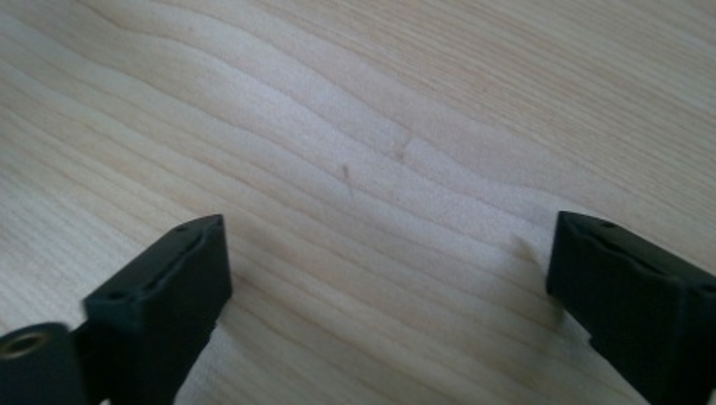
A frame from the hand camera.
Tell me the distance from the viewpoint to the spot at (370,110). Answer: around 11.6 centimeters
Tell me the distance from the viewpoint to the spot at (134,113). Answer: around 11.5 centimeters
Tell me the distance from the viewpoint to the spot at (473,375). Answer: around 9.3 centimeters
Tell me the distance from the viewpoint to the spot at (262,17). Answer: around 12.8 centimeters
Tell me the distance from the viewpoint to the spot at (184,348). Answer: around 6.5 centimeters
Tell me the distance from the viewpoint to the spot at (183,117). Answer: around 11.5 centimeters
